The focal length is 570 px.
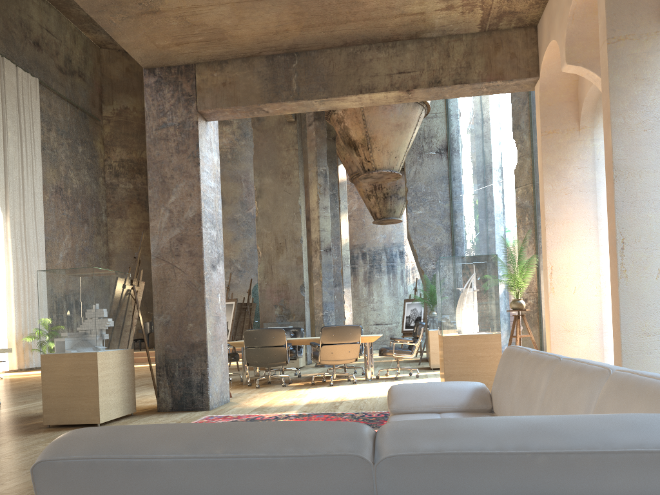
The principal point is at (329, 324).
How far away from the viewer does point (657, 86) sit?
3883 millimetres

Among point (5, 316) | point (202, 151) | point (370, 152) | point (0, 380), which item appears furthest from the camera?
point (5, 316)

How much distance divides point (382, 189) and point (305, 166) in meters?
6.89

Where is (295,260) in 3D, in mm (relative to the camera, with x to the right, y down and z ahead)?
(-804, -1493, 13204)

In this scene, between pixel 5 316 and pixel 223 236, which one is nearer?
pixel 5 316

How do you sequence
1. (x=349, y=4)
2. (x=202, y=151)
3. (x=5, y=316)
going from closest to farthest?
(x=349, y=4)
(x=202, y=151)
(x=5, y=316)

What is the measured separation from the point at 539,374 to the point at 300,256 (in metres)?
11.2

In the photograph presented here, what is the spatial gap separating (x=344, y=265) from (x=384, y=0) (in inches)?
463

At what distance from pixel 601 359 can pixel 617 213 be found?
2.30m

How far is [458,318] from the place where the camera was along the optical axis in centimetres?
3291

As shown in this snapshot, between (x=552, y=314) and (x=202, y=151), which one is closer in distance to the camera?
(x=552, y=314)

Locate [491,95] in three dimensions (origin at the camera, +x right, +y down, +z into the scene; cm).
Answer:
(787, -1113, 2761)

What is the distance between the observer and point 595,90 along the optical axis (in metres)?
5.47

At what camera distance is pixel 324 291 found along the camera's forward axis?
12237mm

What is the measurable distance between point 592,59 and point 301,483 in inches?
208

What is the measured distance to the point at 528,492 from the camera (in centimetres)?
76

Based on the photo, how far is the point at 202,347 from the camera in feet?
20.6

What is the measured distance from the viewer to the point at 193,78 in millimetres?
6285

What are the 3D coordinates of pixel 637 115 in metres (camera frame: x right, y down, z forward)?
(2.12, -1.43, 3.90)

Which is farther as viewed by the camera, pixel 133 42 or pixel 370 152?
pixel 370 152

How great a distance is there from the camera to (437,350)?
10.3m

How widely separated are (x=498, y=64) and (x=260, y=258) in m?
8.31

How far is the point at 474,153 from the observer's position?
5645cm
